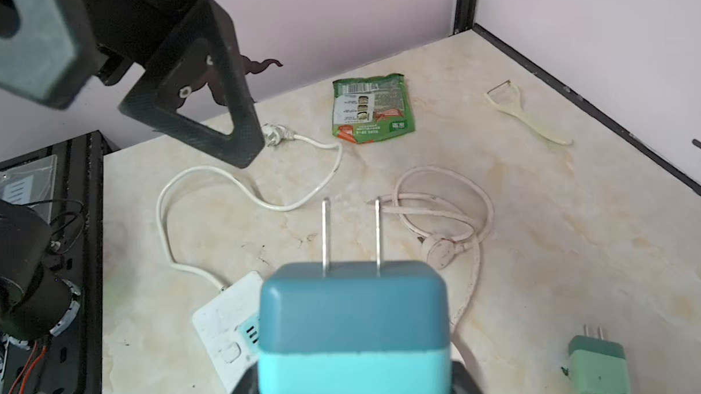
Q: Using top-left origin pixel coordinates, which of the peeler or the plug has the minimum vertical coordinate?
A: the peeler
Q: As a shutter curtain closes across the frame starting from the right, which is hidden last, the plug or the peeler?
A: the plug
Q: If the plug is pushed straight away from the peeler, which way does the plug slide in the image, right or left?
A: left
